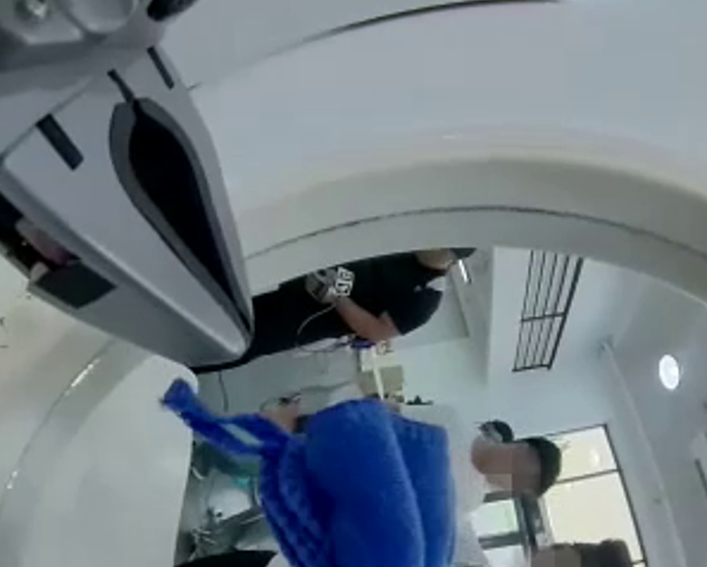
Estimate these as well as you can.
Operator: If you stretched a string from point x=303, y=244 straight to point x=110, y=346, how long would it be, in cm? Tell me briefly.
Robot: The distance separating point x=303, y=244 and point x=110, y=346 is roughly 16.7 centimeters.
Operator: Calculate the distance from point x=403, y=534 to the blue woven cloth located at x=360, y=496. [cm] Answer in a sentence.
Robot: The vector from point x=403, y=534 to the blue woven cloth located at x=360, y=496 has a length of 1.4 centimeters.
Operator: Depth to point x=355, y=491, please. [cm] Answer in a sentence.
Robot: The distance from the camera to point x=355, y=491 comes out to 7.6 centimeters.
